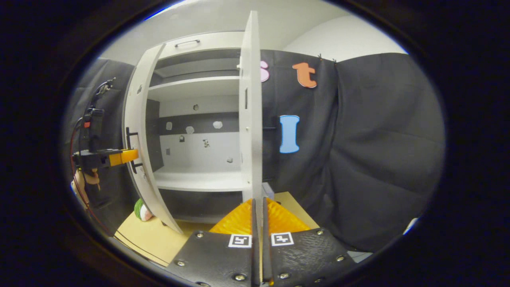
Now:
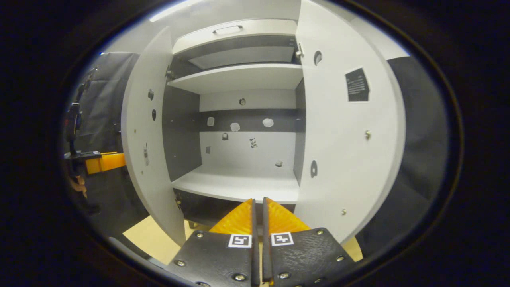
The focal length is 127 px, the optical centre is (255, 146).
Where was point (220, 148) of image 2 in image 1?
[178, 149]
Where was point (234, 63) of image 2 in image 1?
[191, 73]
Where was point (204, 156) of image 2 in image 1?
[165, 158]
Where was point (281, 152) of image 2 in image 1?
[231, 150]
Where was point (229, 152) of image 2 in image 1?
[186, 153]
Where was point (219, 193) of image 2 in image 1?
[180, 186]
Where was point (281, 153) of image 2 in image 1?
[231, 151]
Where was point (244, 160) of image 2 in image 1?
[199, 159]
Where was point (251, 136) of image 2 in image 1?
[204, 137]
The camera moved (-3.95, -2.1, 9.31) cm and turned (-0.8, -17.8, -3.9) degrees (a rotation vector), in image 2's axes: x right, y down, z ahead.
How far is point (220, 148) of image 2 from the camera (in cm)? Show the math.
Match in image 1: (178, 149)
Lens distortion: too large to triangulate
Depth ≈ 54.6 cm
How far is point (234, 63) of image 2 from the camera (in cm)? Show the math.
Match in image 1: (191, 73)
Lens distortion: too large to triangulate
Depth ≈ 46.4 cm
